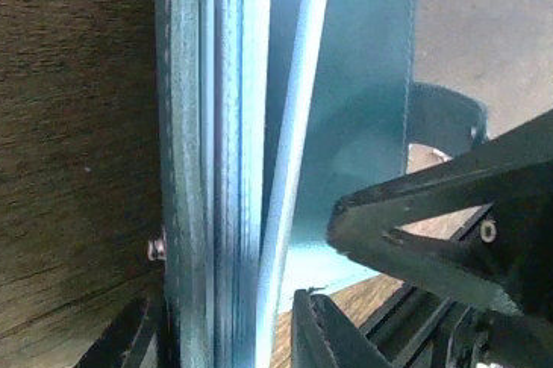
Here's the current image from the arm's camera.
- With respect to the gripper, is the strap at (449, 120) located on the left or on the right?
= right
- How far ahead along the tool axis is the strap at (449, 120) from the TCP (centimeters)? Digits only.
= 11.0
